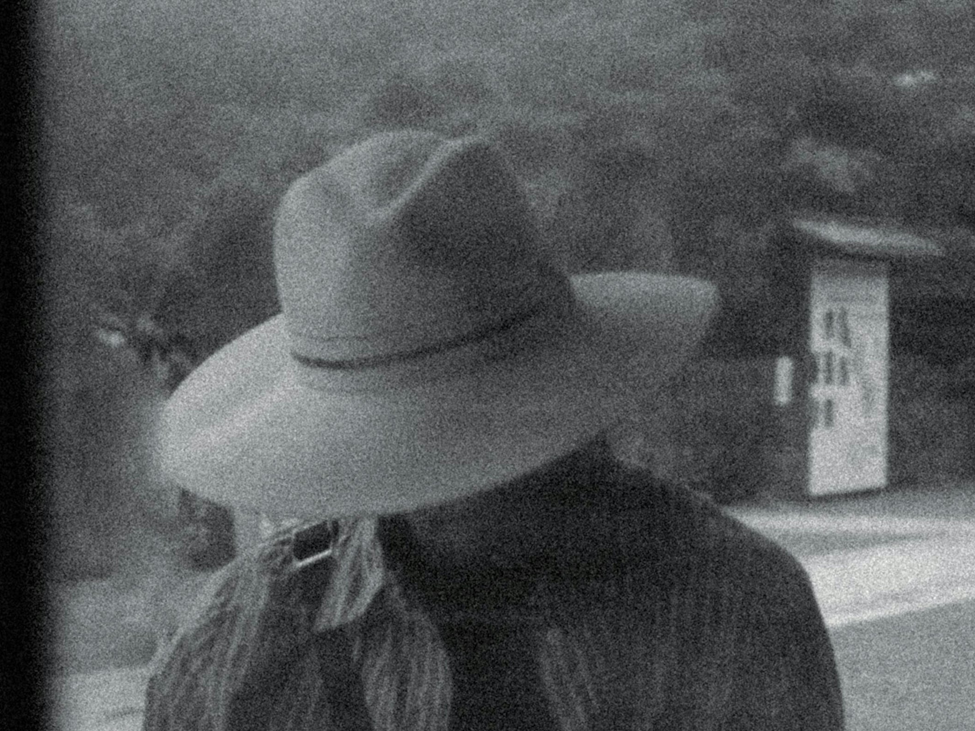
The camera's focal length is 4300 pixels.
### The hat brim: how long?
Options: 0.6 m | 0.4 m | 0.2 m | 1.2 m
0.4 m

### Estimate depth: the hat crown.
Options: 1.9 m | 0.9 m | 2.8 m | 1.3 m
2.8 m

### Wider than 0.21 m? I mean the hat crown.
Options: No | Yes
No

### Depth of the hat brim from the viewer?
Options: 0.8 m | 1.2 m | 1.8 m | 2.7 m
2.7 m

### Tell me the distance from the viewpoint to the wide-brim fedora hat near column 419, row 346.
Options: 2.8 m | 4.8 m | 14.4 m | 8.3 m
2.8 m

